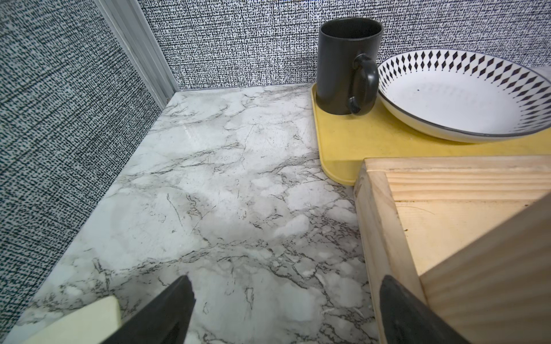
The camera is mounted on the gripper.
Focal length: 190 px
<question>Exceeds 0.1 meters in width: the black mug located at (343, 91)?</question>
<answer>No.</answer>
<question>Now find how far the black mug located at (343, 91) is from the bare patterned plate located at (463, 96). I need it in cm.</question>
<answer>About 18.4 centimeters, straight-line.</answer>
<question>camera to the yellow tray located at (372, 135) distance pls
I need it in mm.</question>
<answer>256 millimeters or so.</answer>
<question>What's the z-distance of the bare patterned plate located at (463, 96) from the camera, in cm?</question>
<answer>That's 28.1 centimeters.</answer>
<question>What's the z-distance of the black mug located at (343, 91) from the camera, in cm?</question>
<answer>The camera is 26.1 centimeters from the black mug located at (343, 91).</answer>
